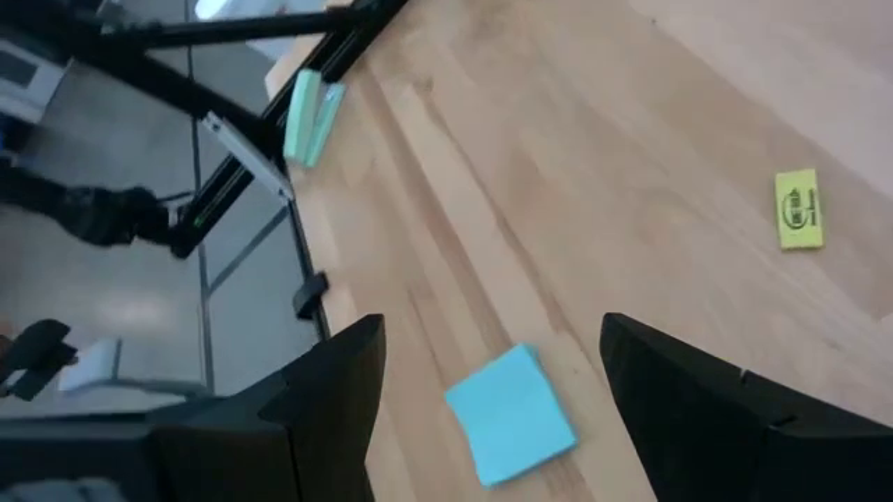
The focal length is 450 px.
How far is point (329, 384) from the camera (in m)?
0.07
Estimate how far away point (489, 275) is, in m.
0.39
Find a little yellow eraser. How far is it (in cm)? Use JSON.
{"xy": [798, 209], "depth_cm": 26.1}
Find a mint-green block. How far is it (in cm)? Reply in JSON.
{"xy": [304, 95], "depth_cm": 56.8}
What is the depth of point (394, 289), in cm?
44.8
